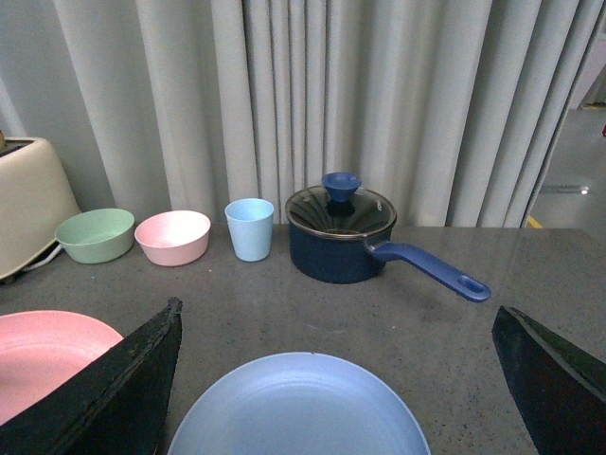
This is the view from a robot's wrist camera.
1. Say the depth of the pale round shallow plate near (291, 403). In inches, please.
14.9
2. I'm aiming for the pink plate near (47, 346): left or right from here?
left
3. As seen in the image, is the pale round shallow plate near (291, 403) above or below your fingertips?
below
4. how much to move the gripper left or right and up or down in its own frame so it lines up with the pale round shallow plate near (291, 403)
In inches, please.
left by 0.8 and down by 10.6
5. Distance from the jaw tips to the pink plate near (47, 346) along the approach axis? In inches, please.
8.5
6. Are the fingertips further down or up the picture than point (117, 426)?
up
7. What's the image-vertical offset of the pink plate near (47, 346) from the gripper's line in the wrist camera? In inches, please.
down by 9.7
